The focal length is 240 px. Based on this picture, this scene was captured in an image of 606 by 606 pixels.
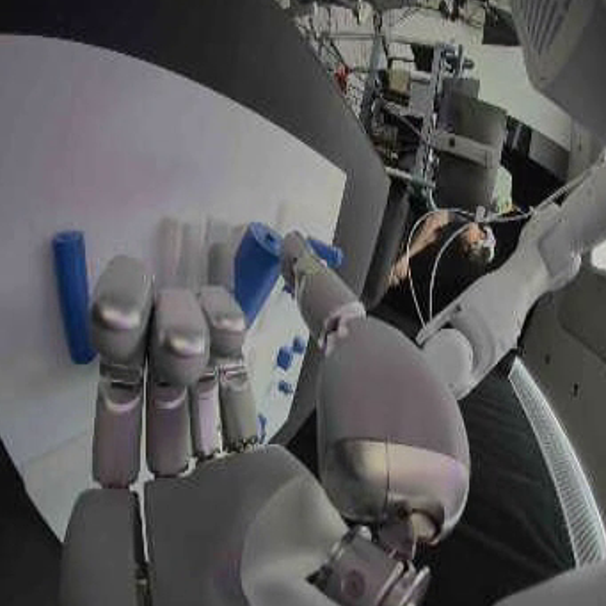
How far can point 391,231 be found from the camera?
1434 mm

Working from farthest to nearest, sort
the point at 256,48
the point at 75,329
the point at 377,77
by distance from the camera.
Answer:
the point at 377,77 → the point at 256,48 → the point at 75,329

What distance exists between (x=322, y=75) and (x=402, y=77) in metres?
1.257

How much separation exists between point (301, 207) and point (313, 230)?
0.150ft

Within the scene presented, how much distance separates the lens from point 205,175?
0.421 ft

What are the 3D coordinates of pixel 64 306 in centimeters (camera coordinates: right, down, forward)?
(-9.9, 0.1, 6.7)

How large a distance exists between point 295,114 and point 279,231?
0.291ft

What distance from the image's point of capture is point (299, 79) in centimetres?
17.5

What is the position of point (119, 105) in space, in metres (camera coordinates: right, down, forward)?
(-0.078, -0.073, 0.071)

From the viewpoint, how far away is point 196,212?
0.132 meters

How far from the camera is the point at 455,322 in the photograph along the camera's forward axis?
340mm

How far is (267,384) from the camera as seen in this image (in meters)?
0.310

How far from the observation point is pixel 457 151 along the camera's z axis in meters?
0.977

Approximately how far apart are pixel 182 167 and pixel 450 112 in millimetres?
1447

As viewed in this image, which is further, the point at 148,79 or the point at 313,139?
the point at 313,139

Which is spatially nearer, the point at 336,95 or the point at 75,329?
the point at 75,329

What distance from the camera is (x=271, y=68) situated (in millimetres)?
145

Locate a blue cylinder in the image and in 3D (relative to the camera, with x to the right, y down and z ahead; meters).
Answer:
(256, 265), at (-0.029, -0.019, 0.148)
